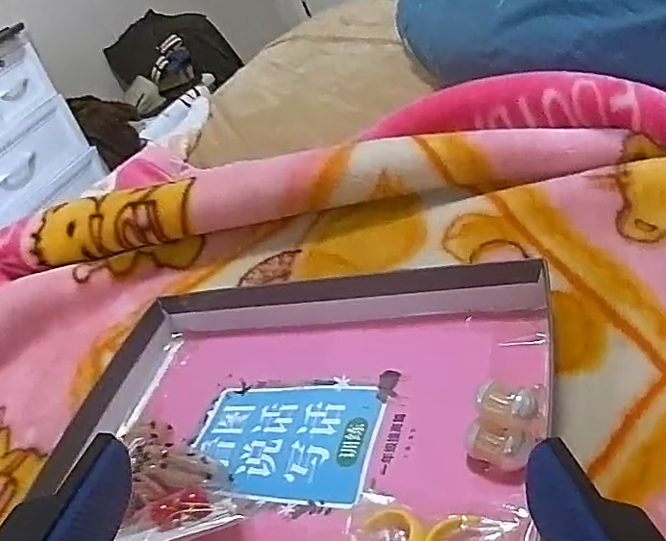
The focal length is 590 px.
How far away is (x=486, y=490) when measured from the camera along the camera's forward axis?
0.273 meters

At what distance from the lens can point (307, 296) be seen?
0.420 meters

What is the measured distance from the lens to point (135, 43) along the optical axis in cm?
215.3

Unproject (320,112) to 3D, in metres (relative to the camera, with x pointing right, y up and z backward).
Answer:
(-0.018, 0.232, -0.848)

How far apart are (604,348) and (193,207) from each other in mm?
381

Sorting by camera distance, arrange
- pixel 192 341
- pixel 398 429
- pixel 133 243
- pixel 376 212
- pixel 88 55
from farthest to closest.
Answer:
pixel 88 55 → pixel 133 243 → pixel 376 212 → pixel 192 341 → pixel 398 429

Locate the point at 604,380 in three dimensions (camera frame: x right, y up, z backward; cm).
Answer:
(15.1, -6.0, -30.0)

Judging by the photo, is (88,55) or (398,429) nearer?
(398,429)

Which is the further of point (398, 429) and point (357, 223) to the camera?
point (357, 223)

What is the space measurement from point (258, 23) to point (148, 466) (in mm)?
3220

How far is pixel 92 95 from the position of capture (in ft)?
6.526

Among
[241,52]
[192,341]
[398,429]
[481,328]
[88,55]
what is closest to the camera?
[398,429]

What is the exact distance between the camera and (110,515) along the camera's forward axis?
4.05 inches

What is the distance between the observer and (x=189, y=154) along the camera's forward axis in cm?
89.4

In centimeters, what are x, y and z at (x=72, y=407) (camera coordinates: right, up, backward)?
(-21.6, -11.3, -44.7)

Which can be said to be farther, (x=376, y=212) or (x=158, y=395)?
(x=376, y=212)

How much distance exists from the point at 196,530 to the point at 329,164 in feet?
1.073

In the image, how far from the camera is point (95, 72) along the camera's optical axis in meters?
2.110

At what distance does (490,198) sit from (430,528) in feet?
0.917

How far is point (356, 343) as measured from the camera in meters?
0.400

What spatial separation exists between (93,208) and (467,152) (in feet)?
1.249

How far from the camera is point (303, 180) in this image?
51.4cm

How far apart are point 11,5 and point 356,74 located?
1.542 m
